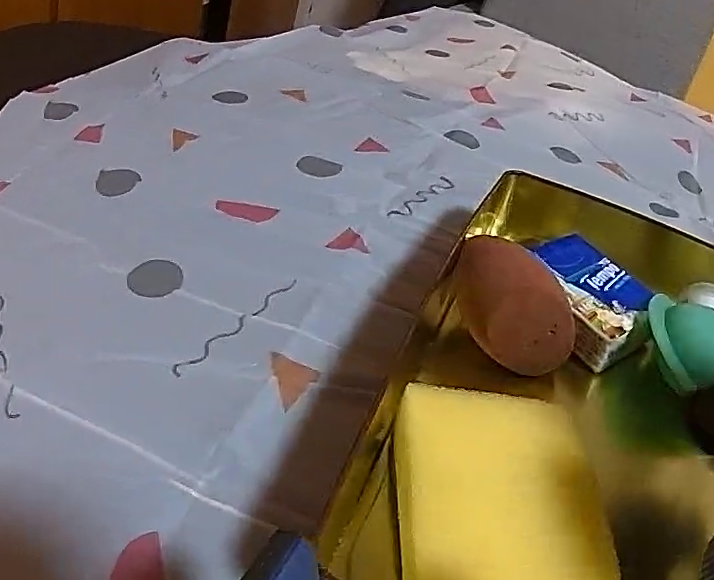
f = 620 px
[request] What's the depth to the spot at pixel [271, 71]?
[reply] Its depth is about 562 millimeters.
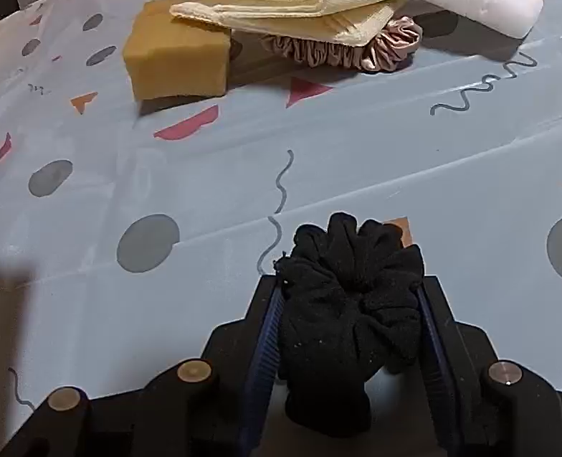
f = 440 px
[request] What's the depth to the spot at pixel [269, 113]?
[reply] Its depth is about 215 millimeters.
